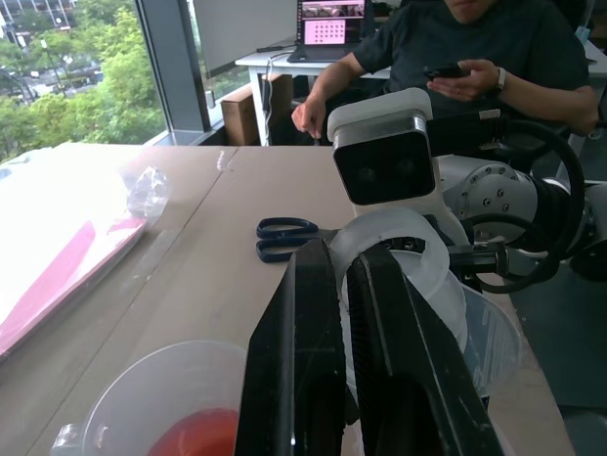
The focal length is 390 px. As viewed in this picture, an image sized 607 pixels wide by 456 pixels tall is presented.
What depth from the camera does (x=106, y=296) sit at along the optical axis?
1.374 feet

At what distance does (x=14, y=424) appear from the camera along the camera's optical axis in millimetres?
303

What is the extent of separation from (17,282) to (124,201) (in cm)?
15.7

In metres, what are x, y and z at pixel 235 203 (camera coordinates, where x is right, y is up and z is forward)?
(-0.097, 0.036, 0.573)

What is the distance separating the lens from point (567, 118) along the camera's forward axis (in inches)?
33.83

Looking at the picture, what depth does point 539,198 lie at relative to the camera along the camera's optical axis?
0.25 m

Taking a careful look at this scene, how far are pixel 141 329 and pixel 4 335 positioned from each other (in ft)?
0.38

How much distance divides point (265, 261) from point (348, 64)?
0.75m

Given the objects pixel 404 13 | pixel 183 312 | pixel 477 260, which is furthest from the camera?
pixel 404 13

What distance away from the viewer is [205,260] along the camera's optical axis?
1.532 feet

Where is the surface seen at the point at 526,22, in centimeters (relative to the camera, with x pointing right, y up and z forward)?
(49.6, 45.8, 87.6)

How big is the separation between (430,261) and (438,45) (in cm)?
96.6

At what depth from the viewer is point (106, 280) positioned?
44.1cm

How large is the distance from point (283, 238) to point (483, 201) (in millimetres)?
248

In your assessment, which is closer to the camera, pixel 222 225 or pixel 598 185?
pixel 598 185

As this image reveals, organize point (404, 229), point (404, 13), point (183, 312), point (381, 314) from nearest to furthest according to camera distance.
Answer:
1. point (381, 314)
2. point (404, 229)
3. point (183, 312)
4. point (404, 13)

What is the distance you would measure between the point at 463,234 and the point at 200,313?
0.29 m

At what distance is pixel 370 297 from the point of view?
0.07m

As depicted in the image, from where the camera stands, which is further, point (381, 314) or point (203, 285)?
point (203, 285)

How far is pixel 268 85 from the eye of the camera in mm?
1347

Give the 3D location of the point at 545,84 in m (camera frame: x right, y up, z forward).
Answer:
(0.545, 0.322, 0.884)

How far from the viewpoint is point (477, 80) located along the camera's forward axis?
843mm

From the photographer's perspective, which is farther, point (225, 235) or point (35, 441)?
point (225, 235)
